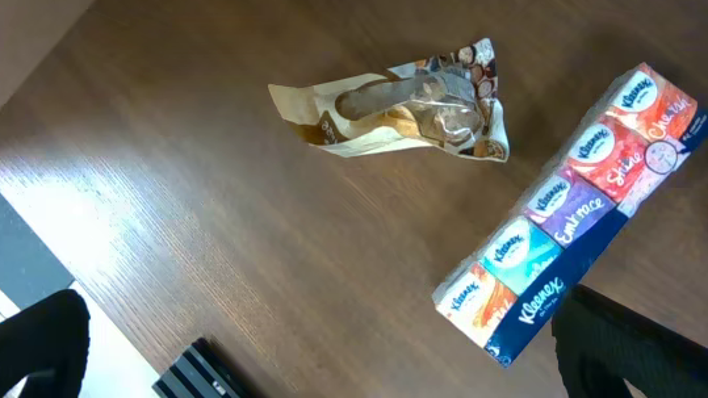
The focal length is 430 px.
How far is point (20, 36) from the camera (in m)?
0.444
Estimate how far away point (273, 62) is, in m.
0.451
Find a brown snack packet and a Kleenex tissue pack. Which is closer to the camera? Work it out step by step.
Brown snack packet: at (406, 116), depth ≈ 37.7 cm
Kleenex tissue pack: at (577, 206), depth ≈ 34.1 cm
Comparison: 34.1 < 37.7
Answer: Kleenex tissue pack
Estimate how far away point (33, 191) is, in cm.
47.6
